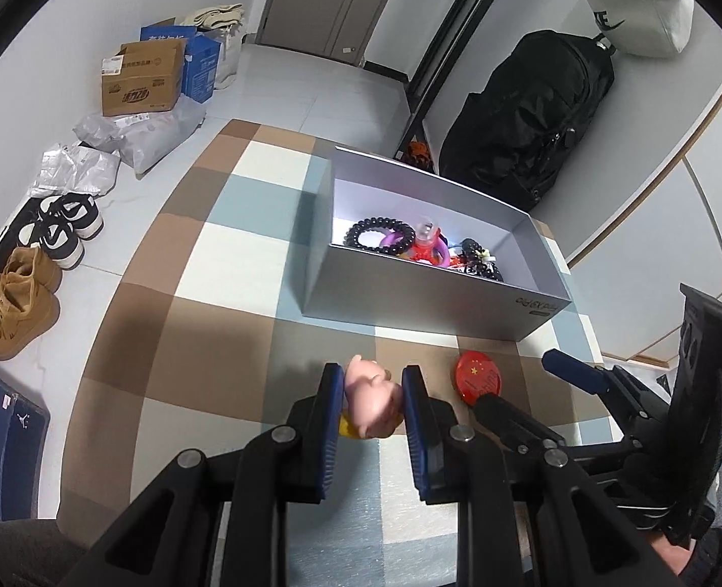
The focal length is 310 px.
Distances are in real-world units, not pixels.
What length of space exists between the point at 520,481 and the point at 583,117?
568 mm

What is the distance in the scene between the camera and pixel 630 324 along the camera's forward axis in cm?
63.6

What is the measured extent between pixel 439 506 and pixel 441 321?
0.116 metres

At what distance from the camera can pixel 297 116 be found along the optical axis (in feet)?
3.815

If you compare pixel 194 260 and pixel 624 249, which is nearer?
pixel 194 260

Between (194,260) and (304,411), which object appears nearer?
(304,411)

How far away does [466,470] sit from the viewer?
0.063 meters

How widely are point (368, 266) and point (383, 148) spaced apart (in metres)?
1.238

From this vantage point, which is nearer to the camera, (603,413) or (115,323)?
(115,323)

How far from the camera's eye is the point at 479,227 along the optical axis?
0.256 m

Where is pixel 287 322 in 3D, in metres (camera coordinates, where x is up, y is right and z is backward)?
(-0.017, -0.043, -0.178)

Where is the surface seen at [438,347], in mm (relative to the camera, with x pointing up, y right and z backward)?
(-37, 52, -205)

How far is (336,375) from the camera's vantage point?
0.354ft

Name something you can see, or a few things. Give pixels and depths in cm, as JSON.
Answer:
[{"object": "black backpack", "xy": [528, 121], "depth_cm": 40.7}, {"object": "silver box", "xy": [421, 303], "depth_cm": 17.9}, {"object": "checked tablecloth", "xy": [209, 278], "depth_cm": 17.4}]

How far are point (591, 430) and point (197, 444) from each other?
0.305m

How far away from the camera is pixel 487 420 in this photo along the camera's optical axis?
0.455ft

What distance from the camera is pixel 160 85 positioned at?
63.6 cm

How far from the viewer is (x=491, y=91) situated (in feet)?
1.586
